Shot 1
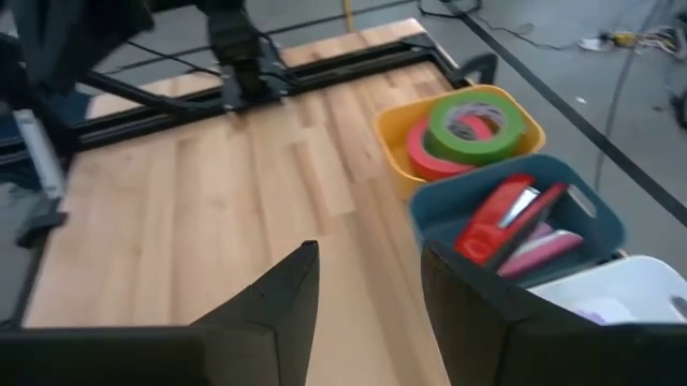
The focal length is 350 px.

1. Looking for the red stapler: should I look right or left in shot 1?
Right
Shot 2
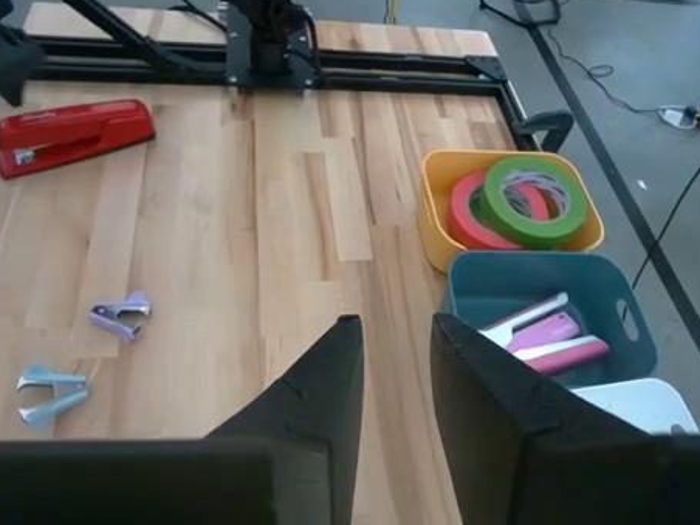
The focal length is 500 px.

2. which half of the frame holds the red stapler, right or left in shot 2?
Left
